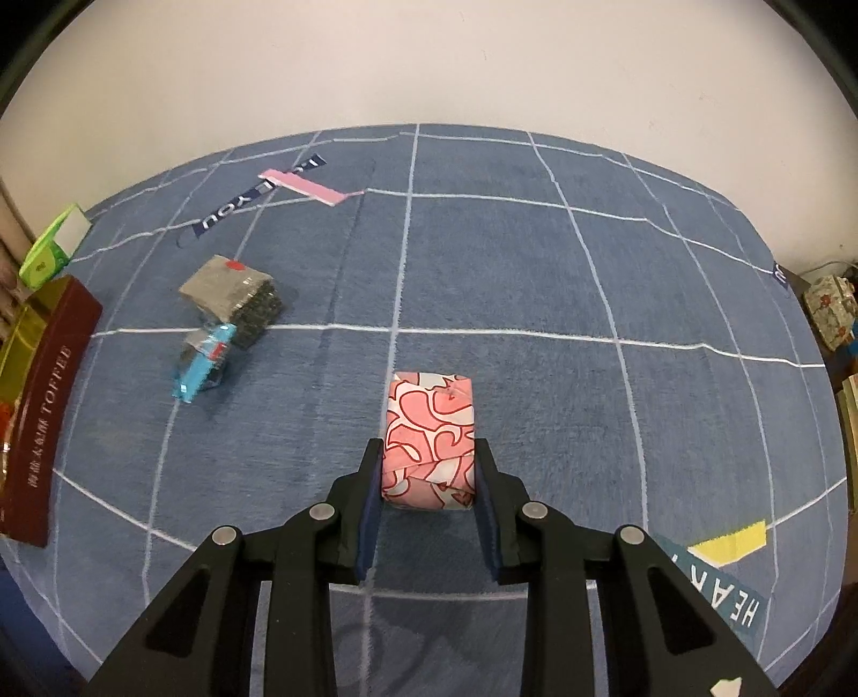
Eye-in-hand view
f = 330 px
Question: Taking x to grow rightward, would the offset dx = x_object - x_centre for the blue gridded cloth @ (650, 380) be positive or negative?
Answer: Positive.

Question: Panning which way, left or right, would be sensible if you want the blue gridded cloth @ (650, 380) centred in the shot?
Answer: Right.

